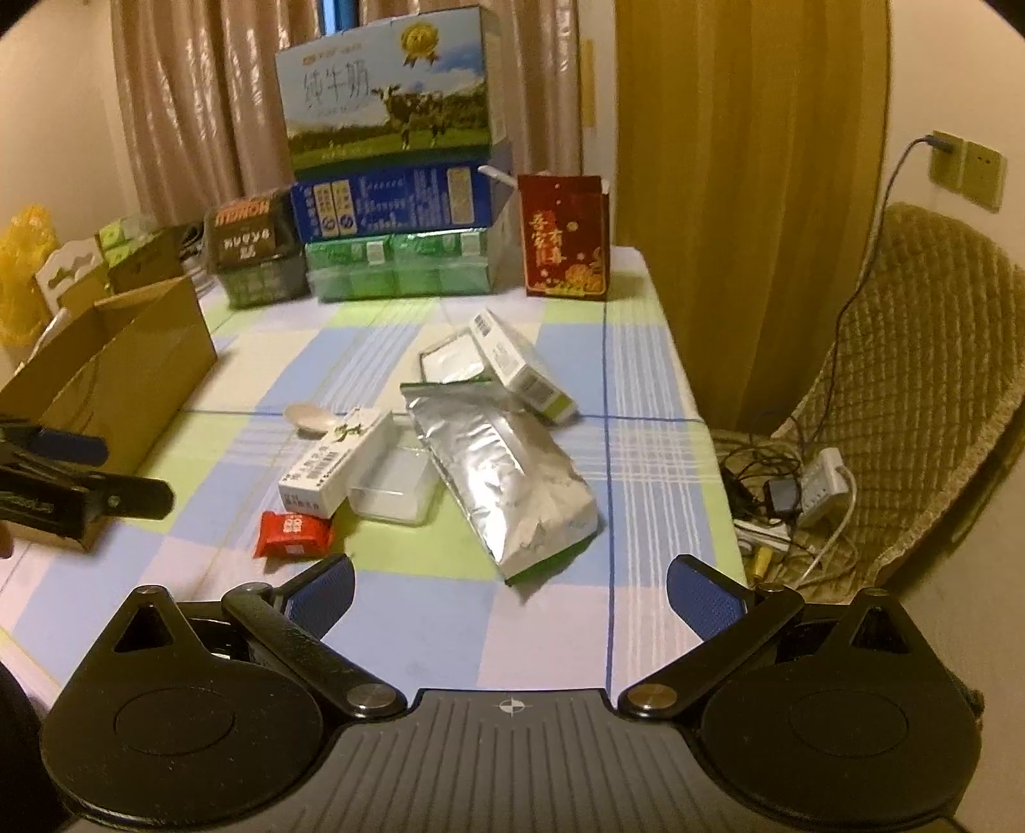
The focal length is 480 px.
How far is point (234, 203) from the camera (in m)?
0.58
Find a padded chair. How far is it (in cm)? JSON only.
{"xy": [923, 398], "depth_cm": 48.9}
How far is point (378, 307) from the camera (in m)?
0.63
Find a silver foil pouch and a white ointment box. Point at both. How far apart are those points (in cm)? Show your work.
Silver foil pouch: at (505, 474), depth ≈ 30.7 cm
White ointment box: at (337, 462), depth ≈ 34.0 cm
Offset across the image ≈ 12.6 cm
Depth offset = 34.0 − 30.7 = 3.3 cm
Straight-line distance = √(offset across the image² + depth offset²) = √(12.6² + 3.3²) = 13.0 cm
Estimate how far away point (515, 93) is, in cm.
120.2
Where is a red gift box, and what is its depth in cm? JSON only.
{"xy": [567, 236], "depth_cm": 53.4}
